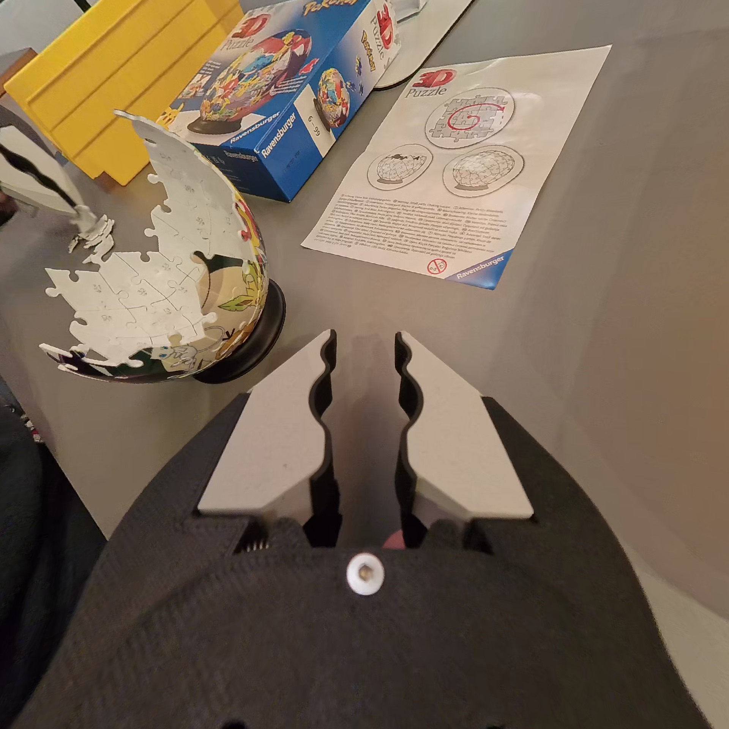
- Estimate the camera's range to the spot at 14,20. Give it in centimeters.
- 300.5 cm.
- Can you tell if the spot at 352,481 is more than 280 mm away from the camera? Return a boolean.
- False
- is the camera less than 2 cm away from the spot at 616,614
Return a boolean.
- False
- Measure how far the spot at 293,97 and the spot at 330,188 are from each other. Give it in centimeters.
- 6.7 cm.
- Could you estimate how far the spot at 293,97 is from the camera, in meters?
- 0.235 m.
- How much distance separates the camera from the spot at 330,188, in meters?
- 0.256 m.
